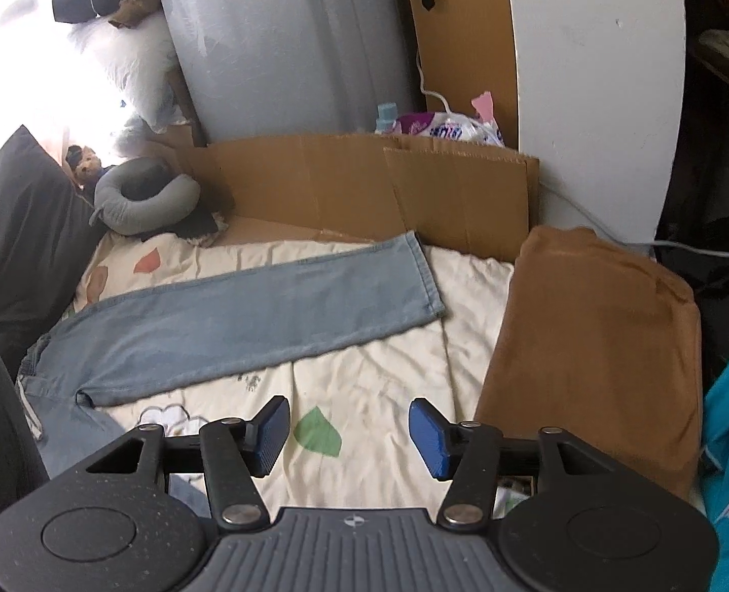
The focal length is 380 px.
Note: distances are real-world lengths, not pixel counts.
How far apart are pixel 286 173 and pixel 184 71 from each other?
1.325 feet

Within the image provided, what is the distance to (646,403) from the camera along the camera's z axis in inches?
11.88

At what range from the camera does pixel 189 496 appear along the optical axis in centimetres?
39.5

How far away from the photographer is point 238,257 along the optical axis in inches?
30.99

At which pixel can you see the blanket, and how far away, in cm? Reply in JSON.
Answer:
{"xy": [375, 373], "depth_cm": 50.9}

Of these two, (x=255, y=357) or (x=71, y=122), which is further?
(x=71, y=122)

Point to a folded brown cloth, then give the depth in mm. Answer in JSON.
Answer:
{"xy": [593, 347], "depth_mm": 352}

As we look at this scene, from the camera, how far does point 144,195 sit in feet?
2.743

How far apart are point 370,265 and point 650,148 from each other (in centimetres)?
50.7

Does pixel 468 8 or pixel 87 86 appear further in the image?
pixel 87 86

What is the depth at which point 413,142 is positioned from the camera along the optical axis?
0.603 m

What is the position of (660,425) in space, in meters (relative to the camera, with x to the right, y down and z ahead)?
(0.309, 0.129, 0.282)

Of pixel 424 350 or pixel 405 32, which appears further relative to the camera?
pixel 405 32

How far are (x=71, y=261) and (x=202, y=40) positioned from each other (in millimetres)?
624

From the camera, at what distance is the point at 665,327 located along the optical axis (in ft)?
1.134

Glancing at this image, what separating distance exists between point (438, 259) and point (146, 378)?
0.564 metres

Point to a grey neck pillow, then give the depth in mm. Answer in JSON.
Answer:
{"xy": [147, 200], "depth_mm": 782}

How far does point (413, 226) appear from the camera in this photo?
2.236 feet

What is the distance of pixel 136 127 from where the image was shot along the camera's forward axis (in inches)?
31.59

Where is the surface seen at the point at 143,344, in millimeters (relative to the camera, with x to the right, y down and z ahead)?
(-426, 89, 629)
